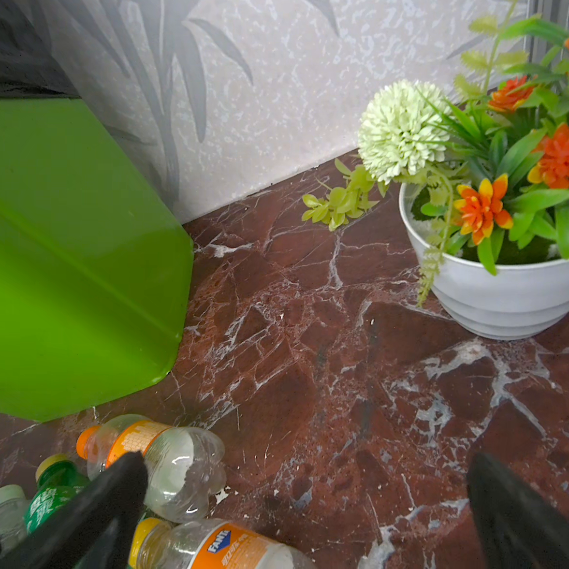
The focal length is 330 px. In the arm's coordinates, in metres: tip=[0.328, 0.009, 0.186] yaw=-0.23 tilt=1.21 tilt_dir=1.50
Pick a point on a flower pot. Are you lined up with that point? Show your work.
Flower pot: at (509, 306)
Where the gripper would land, going straight down: (404, 530)
Gap right in the image: about 0.095 m
Gap up in the image: about 0.092 m
Image right, in the arm's axes = (cos(yaw), sin(yaw)) = (cos(-0.23), sin(-0.23)) = (0.974, -0.228)
Image up, in the arm's axes = (-sin(yaw), cos(yaw)) = (0.228, 0.974)
Move = gap right * image right + gap up * image up = 0.095 * (0.974, -0.228) + 0.092 * (0.228, 0.974) = (0.114, 0.068) m
Goal = tip + move = (0.328, 0.009) + (0.114, 0.068) = (0.442, 0.077) m
Length of the move = sqrt(0.114^2 + 0.068^2) = 0.133 m
Lined up (within 0.02 m)? 0.133 >= 0.02, so no
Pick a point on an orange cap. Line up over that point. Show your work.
Orange cap: at (80, 444)
Where the gripper would land, going straight down: (404, 530)
Gap right in the image: about -0.284 m
Gap up in the image: about 0.073 m
Image right, in the arm's axes = (cos(yaw), sin(yaw)) = (cos(-0.23), sin(-0.23)) = (0.974, -0.228)
Image up, in the arm's axes = (-sin(yaw), cos(yaw)) = (0.228, 0.974)
Move = gap right * image right + gap up * image up = -0.284 * (0.974, -0.228) + 0.073 * (0.228, 0.974) = (-0.260, 0.136) m
Goal = tip + move = (0.328, 0.009) + (-0.260, 0.136) = (0.068, 0.145) m
Length of the move = sqrt((-0.260)^2 + 0.136^2) = 0.293 m
Lined up already (within 0.02 m)? 0.293 >= 0.02, so no
